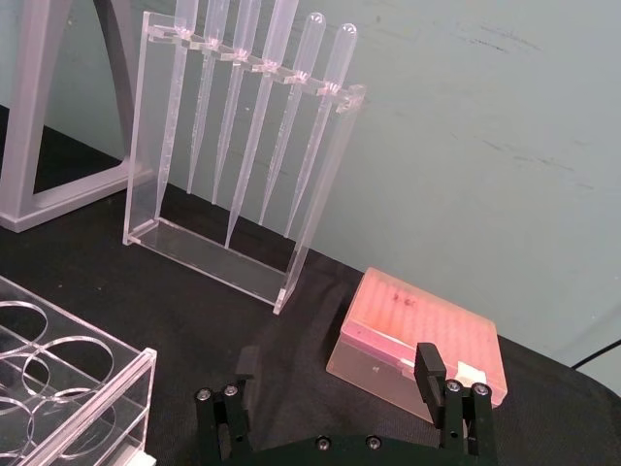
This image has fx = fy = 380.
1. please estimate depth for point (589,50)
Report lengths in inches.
20.3
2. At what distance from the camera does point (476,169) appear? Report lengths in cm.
62.5
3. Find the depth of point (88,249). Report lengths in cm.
32.8
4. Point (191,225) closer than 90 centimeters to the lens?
Yes
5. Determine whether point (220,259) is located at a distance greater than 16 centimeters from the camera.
Yes
